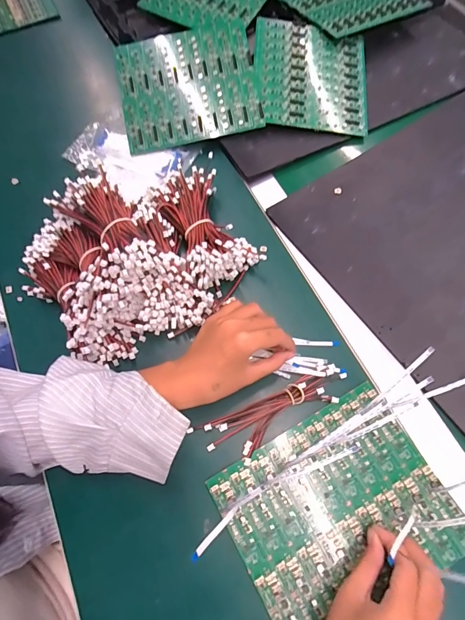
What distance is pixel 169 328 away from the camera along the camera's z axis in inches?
15.95

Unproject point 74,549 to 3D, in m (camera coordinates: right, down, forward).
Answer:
(-0.150, 0.227, 0.334)

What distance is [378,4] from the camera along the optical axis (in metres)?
0.569

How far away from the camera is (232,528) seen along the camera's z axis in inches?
13.02

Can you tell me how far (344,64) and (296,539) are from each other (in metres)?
0.629

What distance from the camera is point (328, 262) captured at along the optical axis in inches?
17.31

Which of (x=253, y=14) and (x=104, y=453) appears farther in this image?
(x=253, y=14)

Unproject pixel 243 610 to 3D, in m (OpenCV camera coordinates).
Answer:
(0.009, 0.262, 0.307)

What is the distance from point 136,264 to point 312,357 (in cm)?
21.4

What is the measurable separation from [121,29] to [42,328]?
51.3 cm

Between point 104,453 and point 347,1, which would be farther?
point 347,1

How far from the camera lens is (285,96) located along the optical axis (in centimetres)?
51.8

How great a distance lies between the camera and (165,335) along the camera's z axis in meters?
0.411

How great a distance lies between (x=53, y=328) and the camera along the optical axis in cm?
43.2

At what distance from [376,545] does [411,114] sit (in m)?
0.566

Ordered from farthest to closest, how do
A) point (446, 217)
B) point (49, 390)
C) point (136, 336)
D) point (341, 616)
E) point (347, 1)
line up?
point (347, 1) → point (446, 217) → point (136, 336) → point (49, 390) → point (341, 616)

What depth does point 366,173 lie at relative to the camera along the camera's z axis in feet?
1.583

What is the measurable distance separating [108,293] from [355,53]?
529mm

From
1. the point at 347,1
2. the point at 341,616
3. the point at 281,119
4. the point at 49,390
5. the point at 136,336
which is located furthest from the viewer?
the point at 347,1

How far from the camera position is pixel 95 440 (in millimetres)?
320

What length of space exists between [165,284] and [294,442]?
21.4 cm

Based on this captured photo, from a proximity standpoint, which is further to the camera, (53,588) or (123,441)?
(53,588)

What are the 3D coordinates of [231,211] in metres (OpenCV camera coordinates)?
(-0.001, -0.141, 0.503)
